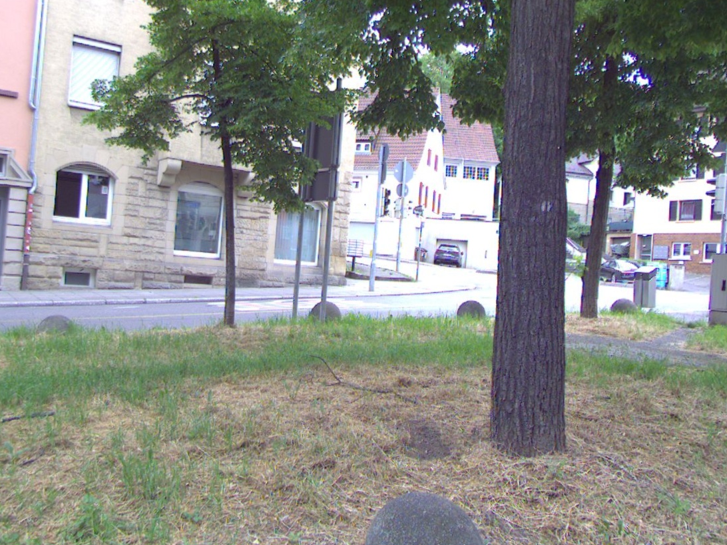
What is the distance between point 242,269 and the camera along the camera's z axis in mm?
19490

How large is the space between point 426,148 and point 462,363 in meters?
45.4

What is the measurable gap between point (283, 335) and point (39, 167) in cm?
1189

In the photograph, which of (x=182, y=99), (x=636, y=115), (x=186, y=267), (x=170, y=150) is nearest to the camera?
(x=182, y=99)

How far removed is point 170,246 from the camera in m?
18.5

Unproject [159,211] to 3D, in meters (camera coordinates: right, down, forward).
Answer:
(-5.75, -1.63, 17.85)

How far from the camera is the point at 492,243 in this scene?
411cm

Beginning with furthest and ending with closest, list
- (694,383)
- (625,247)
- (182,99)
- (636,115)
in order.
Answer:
(625,247)
(636,115)
(182,99)
(694,383)

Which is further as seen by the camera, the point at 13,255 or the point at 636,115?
the point at 13,255

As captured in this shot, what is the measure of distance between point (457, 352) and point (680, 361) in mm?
3024

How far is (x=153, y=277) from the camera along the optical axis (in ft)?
58.4

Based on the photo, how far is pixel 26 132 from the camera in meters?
15.7

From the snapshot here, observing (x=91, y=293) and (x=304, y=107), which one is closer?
(x=304, y=107)

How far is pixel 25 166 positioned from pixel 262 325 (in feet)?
35.5

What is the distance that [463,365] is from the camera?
253 inches

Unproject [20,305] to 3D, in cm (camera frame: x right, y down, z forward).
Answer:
(-705, 66, 1269)

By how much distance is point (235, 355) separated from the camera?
611 centimetres

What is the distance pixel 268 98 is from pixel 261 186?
1.38 meters

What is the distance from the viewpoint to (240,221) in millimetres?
19439

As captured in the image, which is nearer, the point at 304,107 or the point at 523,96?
the point at 523,96

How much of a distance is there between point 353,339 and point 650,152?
6.75 m

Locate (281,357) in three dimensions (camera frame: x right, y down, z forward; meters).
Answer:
(-0.77, 0.75, 6.01)

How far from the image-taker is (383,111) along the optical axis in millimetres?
5865
